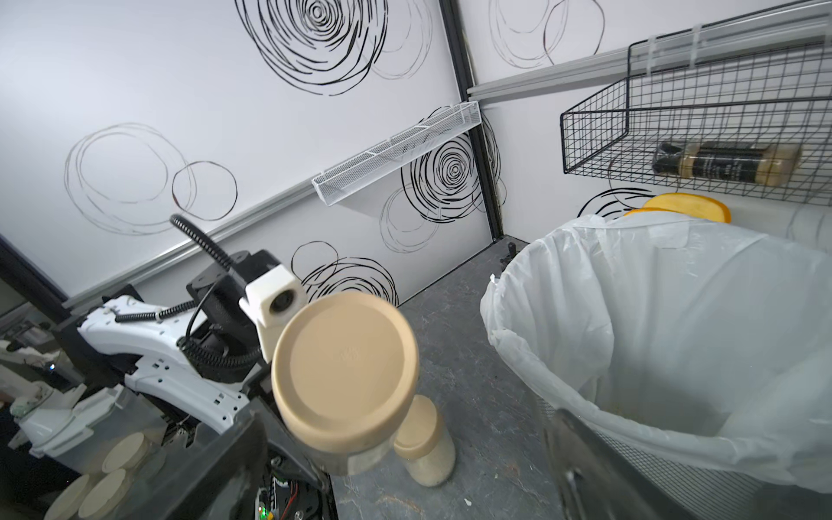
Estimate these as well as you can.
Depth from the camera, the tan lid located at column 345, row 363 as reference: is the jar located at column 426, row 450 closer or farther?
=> Farther
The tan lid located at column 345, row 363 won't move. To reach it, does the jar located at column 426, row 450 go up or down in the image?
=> Up
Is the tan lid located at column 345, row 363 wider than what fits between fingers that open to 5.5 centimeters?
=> Yes
